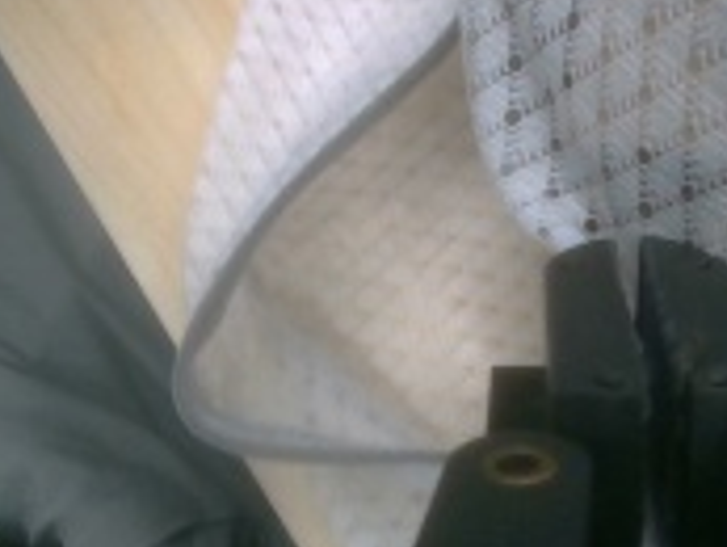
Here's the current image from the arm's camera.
The depth of the point at column 149, row 380 is 26.4 cm.
Between the point at column 355, row 448 and the point at column 31, row 456, the more distant from the lens is the point at column 31, row 456.
The estimated depth of the point at column 451, row 124 from the camera is 19.1 cm.
Comparing how far the point at column 220, row 14 and the point at column 518, row 65 are from the camera, the farther is the point at column 220, row 14.
The point at column 687, row 229 lies at roughly 10.0 cm from the camera.
